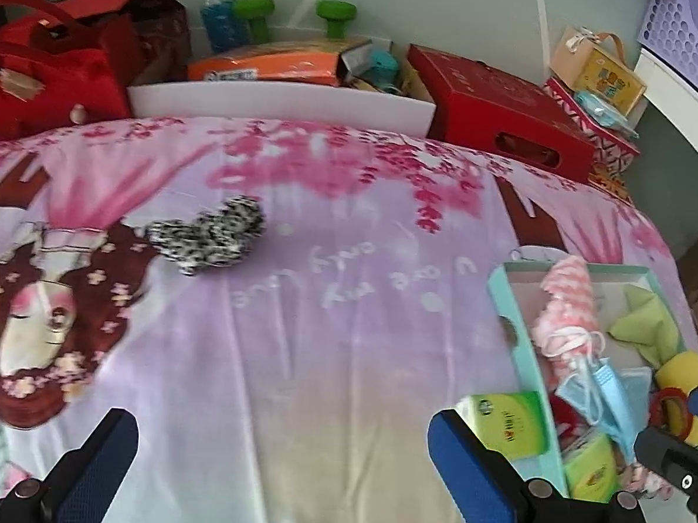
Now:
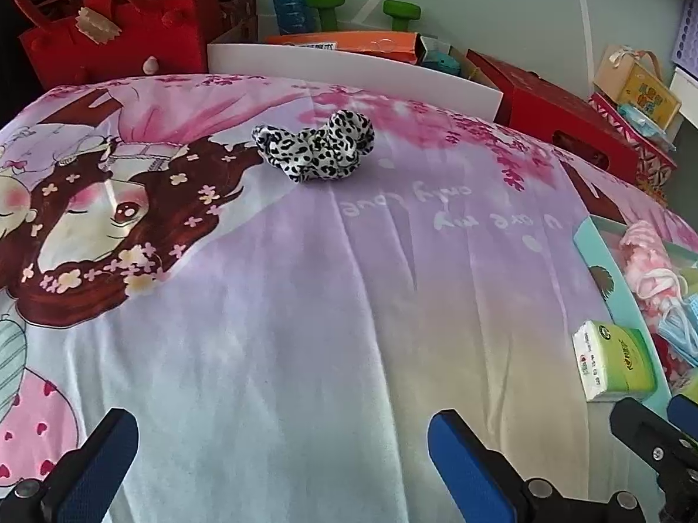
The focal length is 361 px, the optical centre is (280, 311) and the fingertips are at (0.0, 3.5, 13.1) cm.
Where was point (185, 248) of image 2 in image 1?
[104, 354]
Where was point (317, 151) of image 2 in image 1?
[206, 249]
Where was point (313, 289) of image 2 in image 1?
[200, 392]
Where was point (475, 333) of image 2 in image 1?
[343, 419]
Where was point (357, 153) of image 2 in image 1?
[246, 240]
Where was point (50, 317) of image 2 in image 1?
[17, 419]
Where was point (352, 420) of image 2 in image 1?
[230, 500]
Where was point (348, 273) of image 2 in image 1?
[231, 372]
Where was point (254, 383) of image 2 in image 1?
[159, 473]
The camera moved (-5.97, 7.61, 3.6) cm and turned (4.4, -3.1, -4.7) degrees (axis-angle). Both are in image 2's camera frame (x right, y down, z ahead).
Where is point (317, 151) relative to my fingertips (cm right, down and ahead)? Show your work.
Same point in image 1: (206, 249)
Lens distortion: too large to triangulate
Estimated depth ≈ 22.2 cm
Right of the camera ≈ 2.4 cm
Down from the camera ≈ -10.6 cm
From the fingertips = (right, down, depth) - fingertips = (2.4, -10.6, 22.2) - (0.0, 3.5, 13.1) = (2.4, -14.1, 9.1) cm
If I closed now, would that point be between the fingertips? no
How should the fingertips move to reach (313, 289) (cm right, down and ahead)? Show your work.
Same point in image 1: (200, 392)
Lens distortion: small
Without the rotation = (200, 392) rotated by (-4.4, 3.1, 4.7) degrees = (211, 414)
Shift in y = 414 - 289 = 125 px
Pixels from centre = 414 - 311 = 103 px
Depth = (focal length * move down - pixels from centre * move ahead) / shift = (361 * 7.61 - 103 * 3.6) / 125 = (2747.21 - 370.8) / 125 = 2376.41 / 125 = 19.0 cm
Right of the camera = (x - centre x) * depth / focal length = (313 - 280) * 19.0 / 361 = 1.7 cm
Down from the camera = (y - centre y) * depth / focal length = (289 - 311) * 19.0 / 361 = -1.2 cm
From the fingertips = (right, down, depth) - fingertips = (1.7, -1.2, 19.0) - (0.0, 3.5, 13.1) = (1.7, -4.7, 5.9) cm
If I closed now, would that point be between the fingertips? no
